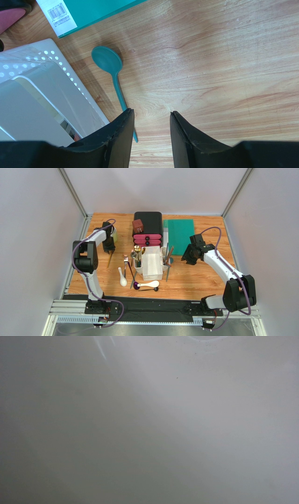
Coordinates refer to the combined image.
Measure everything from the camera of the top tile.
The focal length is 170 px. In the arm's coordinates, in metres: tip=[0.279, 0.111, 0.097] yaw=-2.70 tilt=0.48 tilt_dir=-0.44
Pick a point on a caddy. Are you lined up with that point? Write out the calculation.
Caddy: pixel (33, 89)
Spot straight below the gripper: (172, 74)
Offset right in the picture ≈ -0.124 m
Offset up in the picture ≈ 0.008 m (as if seen from straight overhead; perspective puts the point's pixel below the landing spot)
Picture right, in the arm's axes = (cos(yaw), sin(yaw)) = (cos(-2.70), sin(-2.70)) = (-0.904, -0.427)
Picture up, in the arm's axes = (-sin(yaw), cos(yaw)) = (0.427, -0.904)
Move = offset right × picture right + offset up × picture up = -0.124 × (-0.904, -0.427) + 0.008 × (0.427, -0.904) = (0.116, 0.046) m
New position = tip + move = (0.279, 0.111) + (0.116, 0.046) = (0.395, 0.157) m
Length of the move = √(0.116² + 0.046²) = 0.125 m
Lined up (within 0.02 m)? 0.125 ≥ 0.02, so no
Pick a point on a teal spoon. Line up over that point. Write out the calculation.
Teal spoon: pixel (111, 69)
Spot straight below the gripper: (172, 74)
Offset right in the picture ≈ -0.084 m
Offset up in the picture ≈ 0.001 m
Picture right, in the arm's axes = (cos(yaw), sin(yaw)) = (cos(-2.70), sin(-2.70)) = (-0.904, -0.427)
Picture up, in the arm's axes = (-sin(yaw), cos(yaw)) = (0.427, -0.904)
Move = offset right × picture right + offset up × picture up = -0.084 × (-0.904, -0.427) + 0.001 × (0.427, -0.904) = (0.076, 0.035) m
New position = tip + move = (0.279, 0.111) + (0.076, 0.035) = (0.355, 0.146) m
Length of the move = √(0.076² + 0.035²) = 0.084 m
Lined up before the move (within 0.02 m)? 0.084 ≥ 0.02, so no
